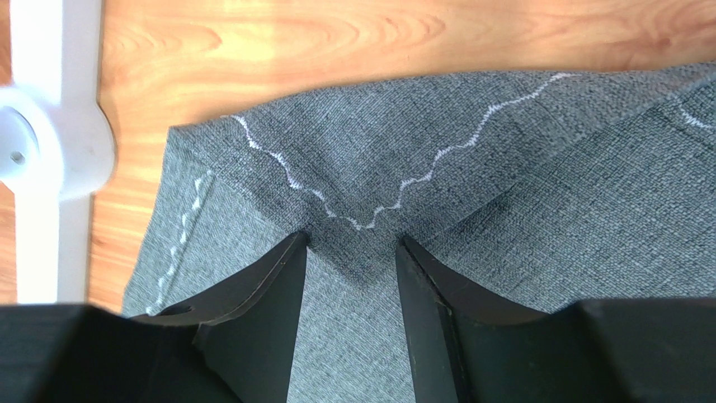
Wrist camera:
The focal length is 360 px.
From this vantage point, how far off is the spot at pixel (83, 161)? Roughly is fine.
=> I'd estimate 18 centimetres.
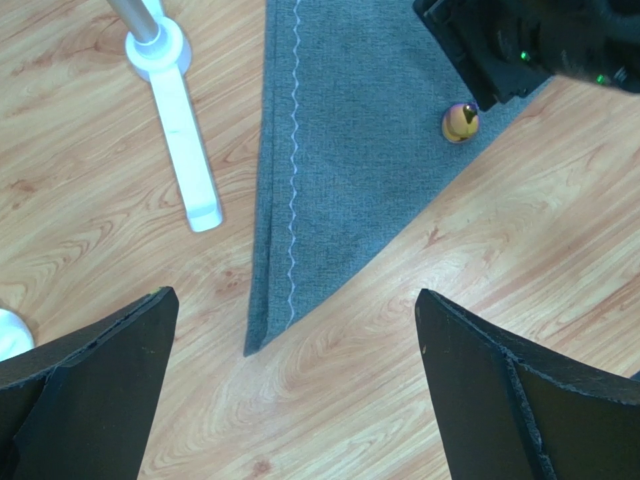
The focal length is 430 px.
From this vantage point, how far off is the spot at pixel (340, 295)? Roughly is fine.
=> I'd estimate 41 centimetres.
